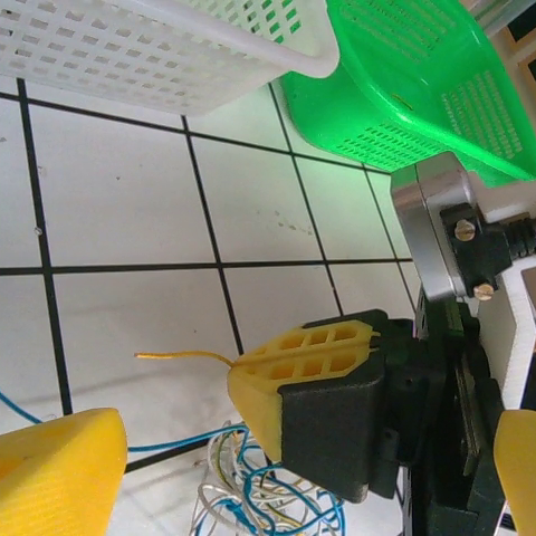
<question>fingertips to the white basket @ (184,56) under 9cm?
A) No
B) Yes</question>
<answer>A</answer>
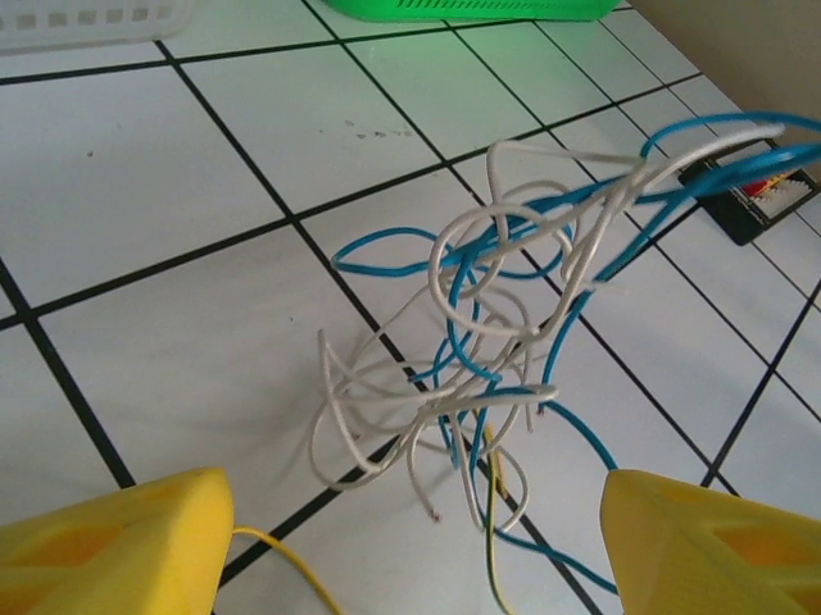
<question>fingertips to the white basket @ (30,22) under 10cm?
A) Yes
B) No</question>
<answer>B</answer>
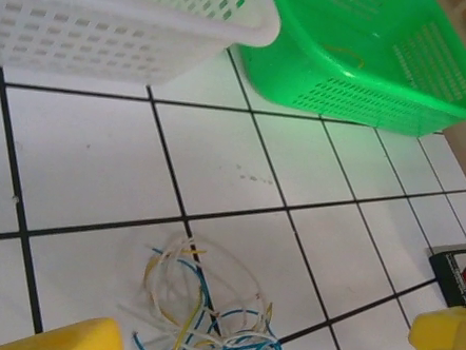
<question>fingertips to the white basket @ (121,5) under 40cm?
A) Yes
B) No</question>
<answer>A</answer>
